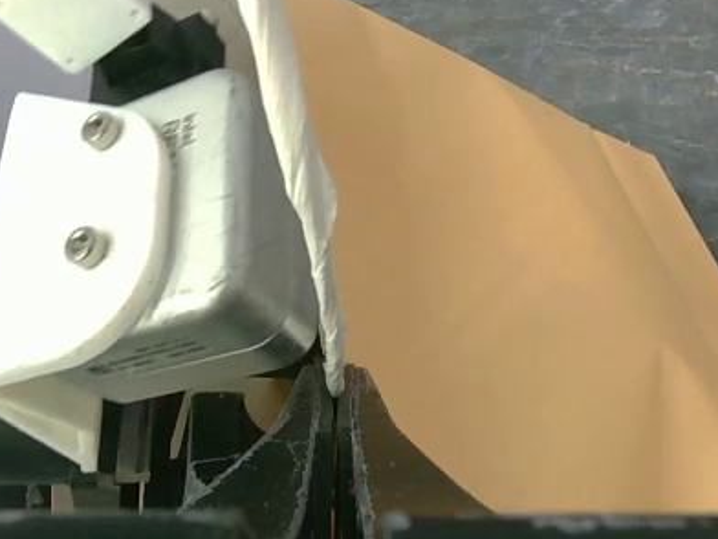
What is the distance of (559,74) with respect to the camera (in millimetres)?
461

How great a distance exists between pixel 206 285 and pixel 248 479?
25 mm

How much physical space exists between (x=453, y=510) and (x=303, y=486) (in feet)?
0.062

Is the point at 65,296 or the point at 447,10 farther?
the point at 447,10

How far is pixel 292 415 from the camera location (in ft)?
0.368

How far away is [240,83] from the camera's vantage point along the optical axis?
10.5 centimetres

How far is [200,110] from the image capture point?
0.104 metres

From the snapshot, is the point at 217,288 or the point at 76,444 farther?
the point at 76,444

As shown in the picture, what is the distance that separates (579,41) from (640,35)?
1.44 inches

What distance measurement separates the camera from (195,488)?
0.453 ft

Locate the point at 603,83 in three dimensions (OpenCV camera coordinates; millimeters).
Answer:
(151, -115, 445)

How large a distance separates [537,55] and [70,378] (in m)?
0.429

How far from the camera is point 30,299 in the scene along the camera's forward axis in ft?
0.318

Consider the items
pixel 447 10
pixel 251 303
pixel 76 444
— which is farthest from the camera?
pixel 447 10

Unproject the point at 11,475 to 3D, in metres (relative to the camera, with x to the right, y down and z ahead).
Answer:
(-0.079, 0.047, 0.161)

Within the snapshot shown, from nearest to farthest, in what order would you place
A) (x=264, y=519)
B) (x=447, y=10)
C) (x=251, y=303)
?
(x=264, y=519), (x=251, y=303), (x=447, y=10)

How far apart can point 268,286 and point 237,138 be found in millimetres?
21

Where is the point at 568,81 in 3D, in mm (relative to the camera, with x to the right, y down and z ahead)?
(133, -119, 456)

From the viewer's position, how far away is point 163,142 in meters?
0.103

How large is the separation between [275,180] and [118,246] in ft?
0.081

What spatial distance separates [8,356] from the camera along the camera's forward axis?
0.309 feet

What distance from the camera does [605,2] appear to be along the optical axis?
46.3 cm

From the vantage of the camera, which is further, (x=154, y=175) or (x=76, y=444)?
(x=76, y=444)
